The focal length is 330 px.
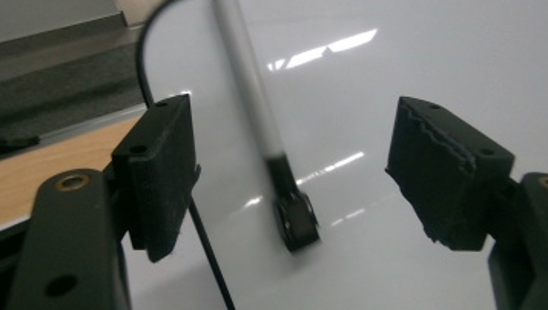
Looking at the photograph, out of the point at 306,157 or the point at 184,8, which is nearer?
the point at 184,8

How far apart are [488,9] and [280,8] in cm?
12.8

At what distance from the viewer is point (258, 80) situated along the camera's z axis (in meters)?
0.15

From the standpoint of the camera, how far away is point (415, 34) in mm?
174

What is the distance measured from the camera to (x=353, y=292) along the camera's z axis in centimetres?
17.1

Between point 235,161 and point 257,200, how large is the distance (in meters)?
0.02

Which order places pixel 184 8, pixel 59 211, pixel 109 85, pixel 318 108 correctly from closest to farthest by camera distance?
pixel 59 211 < pixel 184 8 < pixel 318 108 < pixel 109 85

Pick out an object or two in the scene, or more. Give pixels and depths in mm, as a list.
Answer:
- slim marker (260, 120): 146 mm

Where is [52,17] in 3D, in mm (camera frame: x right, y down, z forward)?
(-867, -539, 1287)

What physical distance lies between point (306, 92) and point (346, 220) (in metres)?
0.07

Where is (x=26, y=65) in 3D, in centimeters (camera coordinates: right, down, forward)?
(-97.3, -35.4, 129.3)

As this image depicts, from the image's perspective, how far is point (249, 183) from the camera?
15.2 cm

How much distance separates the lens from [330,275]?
0.17m

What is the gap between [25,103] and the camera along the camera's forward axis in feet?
3.90

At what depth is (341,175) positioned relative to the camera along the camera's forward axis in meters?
0.17

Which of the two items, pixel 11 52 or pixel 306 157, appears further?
pixel 11 52

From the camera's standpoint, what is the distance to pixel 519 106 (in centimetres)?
20.3

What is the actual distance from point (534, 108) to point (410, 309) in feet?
0.47
